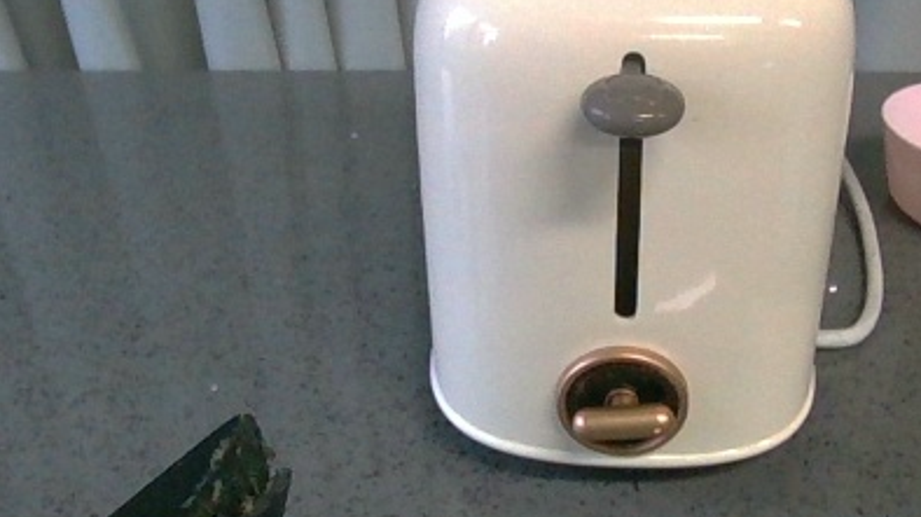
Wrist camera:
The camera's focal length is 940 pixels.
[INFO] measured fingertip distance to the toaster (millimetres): 114
